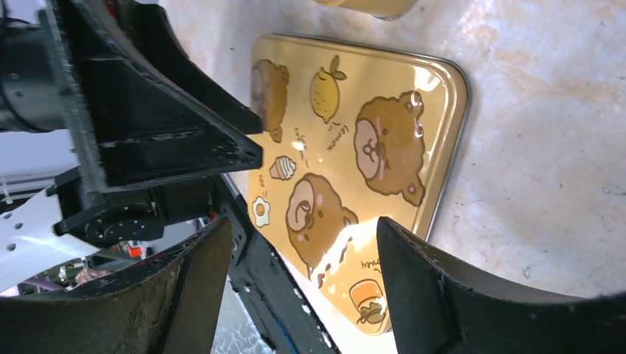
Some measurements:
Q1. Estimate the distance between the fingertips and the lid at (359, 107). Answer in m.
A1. 0.082 meters

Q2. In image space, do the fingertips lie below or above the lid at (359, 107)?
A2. below

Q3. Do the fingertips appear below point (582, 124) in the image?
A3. yes

